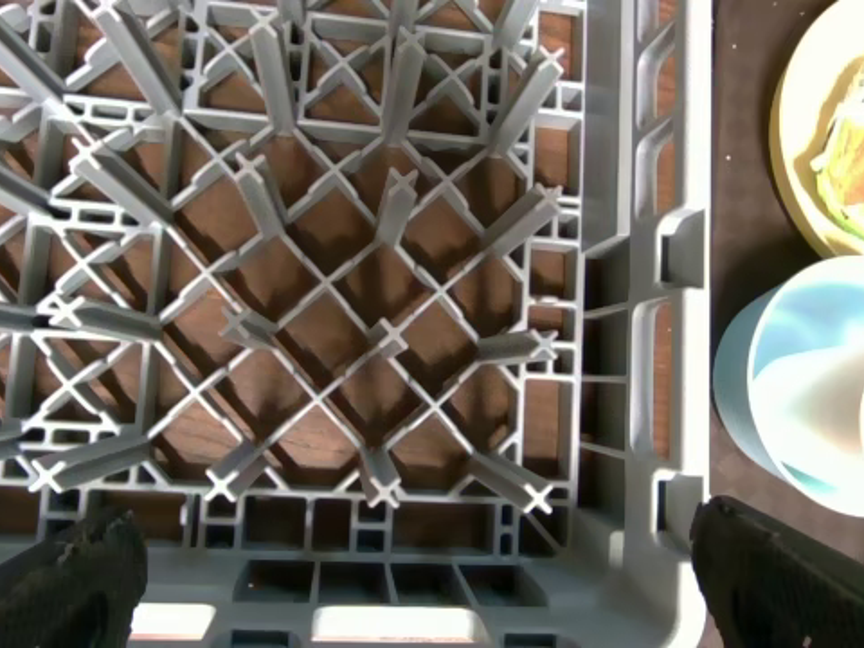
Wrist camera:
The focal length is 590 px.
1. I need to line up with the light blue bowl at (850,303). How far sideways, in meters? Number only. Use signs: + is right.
0.221
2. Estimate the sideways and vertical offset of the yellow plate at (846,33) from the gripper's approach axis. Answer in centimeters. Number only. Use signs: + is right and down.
(24.0, -7.6)
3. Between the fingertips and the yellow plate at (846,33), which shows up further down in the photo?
the fingertips
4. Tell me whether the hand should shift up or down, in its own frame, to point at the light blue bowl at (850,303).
down
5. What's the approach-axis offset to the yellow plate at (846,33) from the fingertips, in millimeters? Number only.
288
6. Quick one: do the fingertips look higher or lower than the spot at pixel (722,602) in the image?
higher
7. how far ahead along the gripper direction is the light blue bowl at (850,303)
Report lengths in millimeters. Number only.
197
